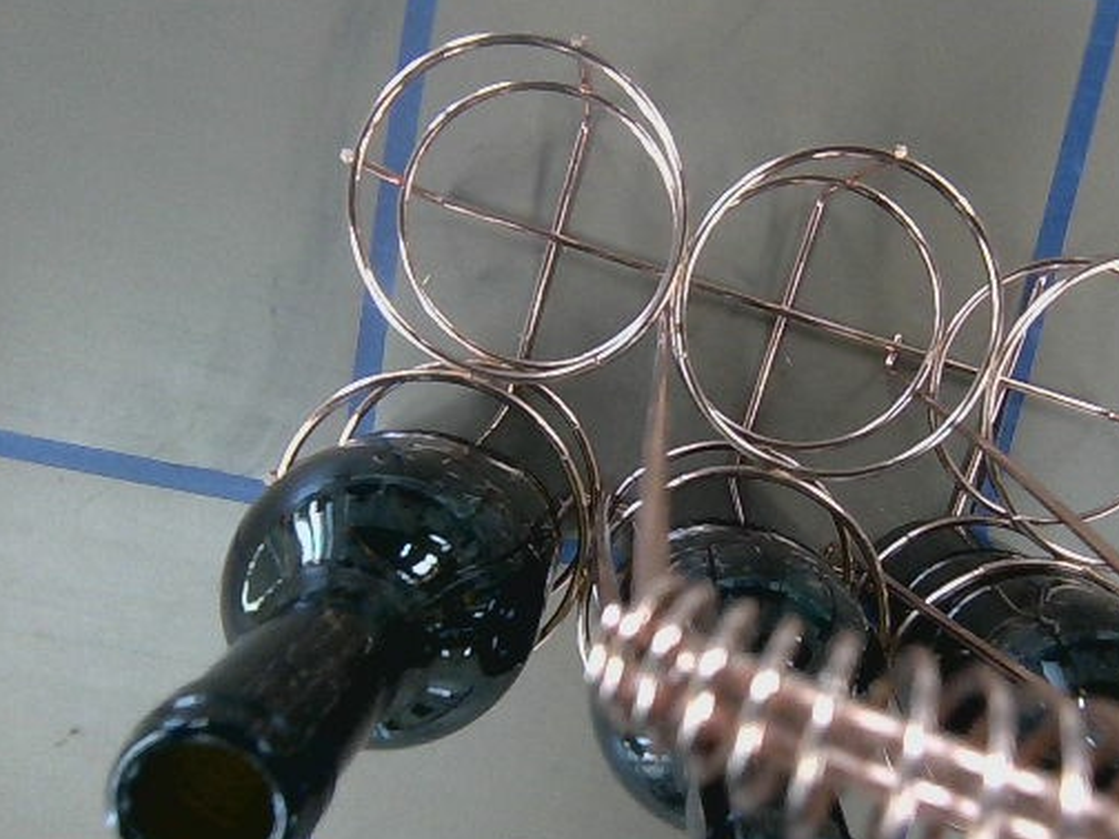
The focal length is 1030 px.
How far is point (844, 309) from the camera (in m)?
0.38
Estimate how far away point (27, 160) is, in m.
0.36
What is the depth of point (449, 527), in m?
0.22
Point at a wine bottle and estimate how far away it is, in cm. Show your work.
Position in the image: (389, 569)
Endpoints: (222, 610), (453, 729)
Size in the image = √((453 − 222)² + (729 − 610)²) = 260 px
Real size ≈ 5.9 cm
Depth = focal length × real size ÷ size in the image = 1030 × 5.9 ÷ 260 = 23.4 cm
